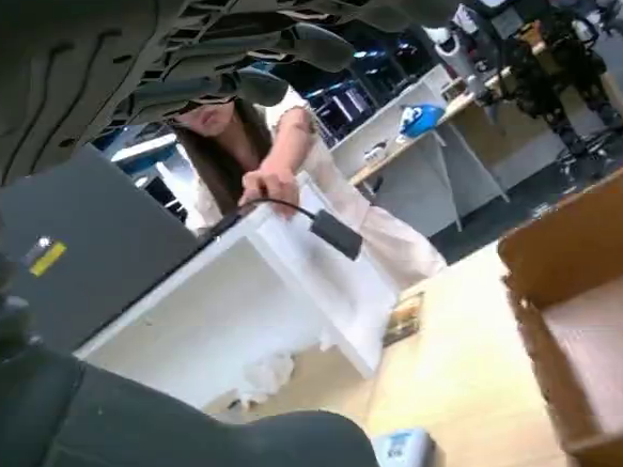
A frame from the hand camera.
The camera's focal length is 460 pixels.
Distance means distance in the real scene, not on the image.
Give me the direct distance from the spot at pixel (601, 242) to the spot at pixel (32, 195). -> About 552 mm.
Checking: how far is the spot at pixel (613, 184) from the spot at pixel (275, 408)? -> About 524 mm.
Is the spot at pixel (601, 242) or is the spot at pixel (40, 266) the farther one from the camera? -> The spot at pixel (40, 266).
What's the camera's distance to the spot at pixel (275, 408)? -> About 640 mm.
